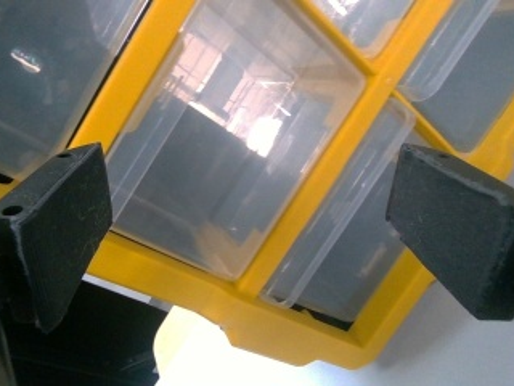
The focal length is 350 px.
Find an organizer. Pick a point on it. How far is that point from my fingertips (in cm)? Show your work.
Where the fingertips would meet: at (241, 178), depth ≈ 10.8 cm
Organizer: at (211, 161), depth ≈ 14.7 cm
Forward = object depth - fingertip depth = 14.7 - 10.8 = 3.9 cm
Right of the fingertips ≈ -1.1 cm
Down from the fingertips ≈ -0.9 cm
Total distance = √(forward² + right² + down²) = √(3.9² + (-1.1)² + (-0.9)²) = 4.2 cm
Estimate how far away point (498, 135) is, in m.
0.197
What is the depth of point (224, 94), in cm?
14.1
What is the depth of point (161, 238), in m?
0.148
